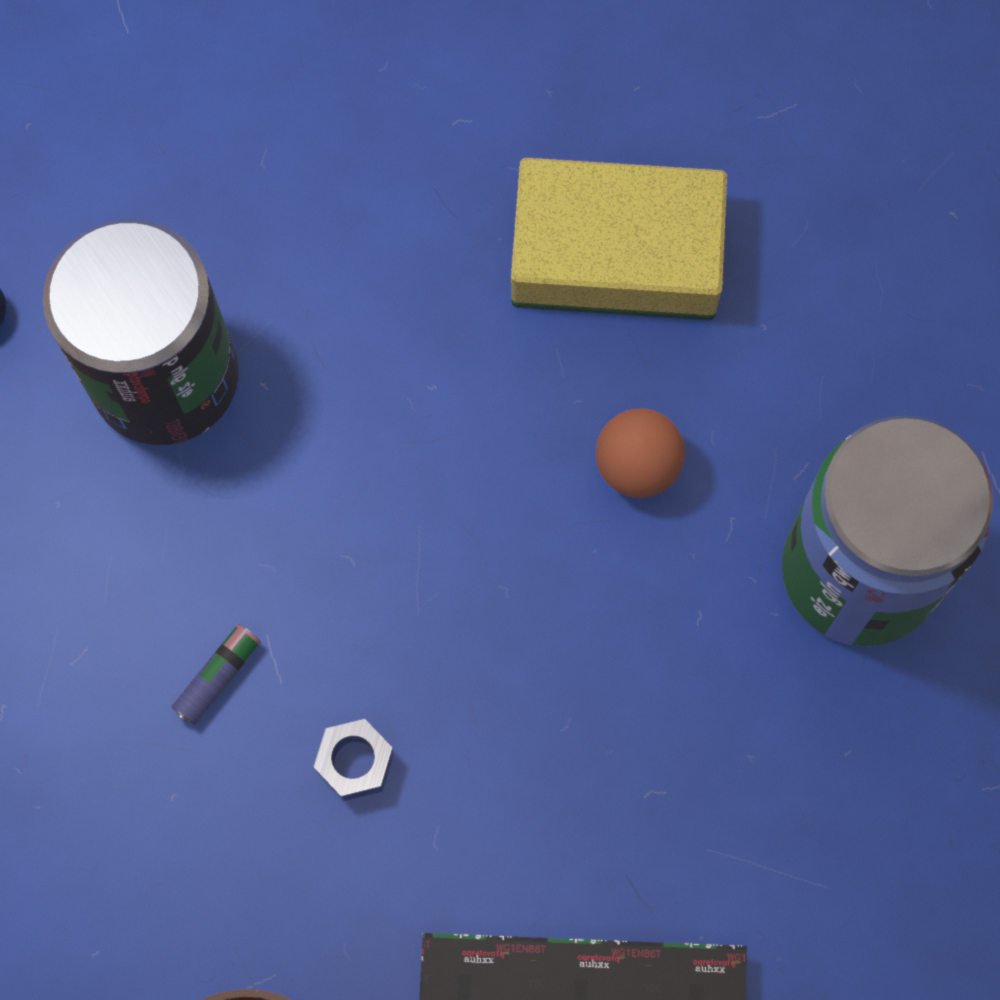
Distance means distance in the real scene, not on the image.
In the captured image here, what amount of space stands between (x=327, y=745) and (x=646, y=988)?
18.1cm

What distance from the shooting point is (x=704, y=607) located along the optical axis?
0.958 m

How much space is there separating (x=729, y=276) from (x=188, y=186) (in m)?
0.280

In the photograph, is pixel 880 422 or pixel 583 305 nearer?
pixel 880 422

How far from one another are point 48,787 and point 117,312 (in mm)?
227

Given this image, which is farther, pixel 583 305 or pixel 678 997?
pixel 583 305

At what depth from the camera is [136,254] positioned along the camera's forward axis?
894mm

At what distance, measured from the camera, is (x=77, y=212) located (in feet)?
3.347

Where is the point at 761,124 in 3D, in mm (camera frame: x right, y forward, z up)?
(135, 1032, 194)

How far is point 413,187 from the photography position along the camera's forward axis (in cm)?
102.3

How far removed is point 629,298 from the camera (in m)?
0.980

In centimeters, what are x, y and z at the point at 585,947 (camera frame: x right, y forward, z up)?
(3.8, 89.9, -20.1)

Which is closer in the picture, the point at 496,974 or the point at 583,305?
the point at 496,974

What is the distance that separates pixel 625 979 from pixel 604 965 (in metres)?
0.011

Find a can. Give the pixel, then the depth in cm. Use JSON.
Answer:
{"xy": [142, 330], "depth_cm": 88.3}

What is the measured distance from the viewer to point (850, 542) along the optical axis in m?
0.835

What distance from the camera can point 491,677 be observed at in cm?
94.8

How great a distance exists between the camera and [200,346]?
902mm

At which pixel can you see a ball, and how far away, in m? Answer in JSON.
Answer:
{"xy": [640, 453], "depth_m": 0.937}
